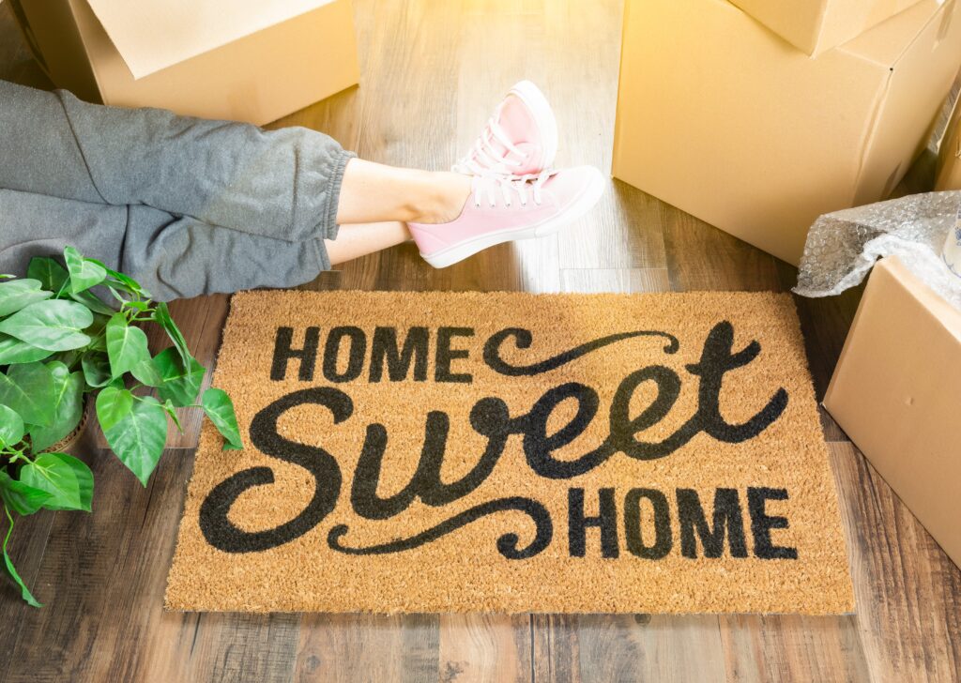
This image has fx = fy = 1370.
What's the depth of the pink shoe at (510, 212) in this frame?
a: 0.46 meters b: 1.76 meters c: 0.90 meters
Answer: b
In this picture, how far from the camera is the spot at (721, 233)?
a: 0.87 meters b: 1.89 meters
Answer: b
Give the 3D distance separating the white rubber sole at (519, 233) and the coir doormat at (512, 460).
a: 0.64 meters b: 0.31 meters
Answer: b
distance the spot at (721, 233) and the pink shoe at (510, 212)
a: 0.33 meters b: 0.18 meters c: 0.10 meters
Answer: a
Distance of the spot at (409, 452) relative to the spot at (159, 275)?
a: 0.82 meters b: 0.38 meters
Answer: b
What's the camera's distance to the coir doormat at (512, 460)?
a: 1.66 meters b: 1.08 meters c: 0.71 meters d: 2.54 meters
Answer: a
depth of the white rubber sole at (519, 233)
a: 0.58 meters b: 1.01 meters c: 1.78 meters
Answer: c
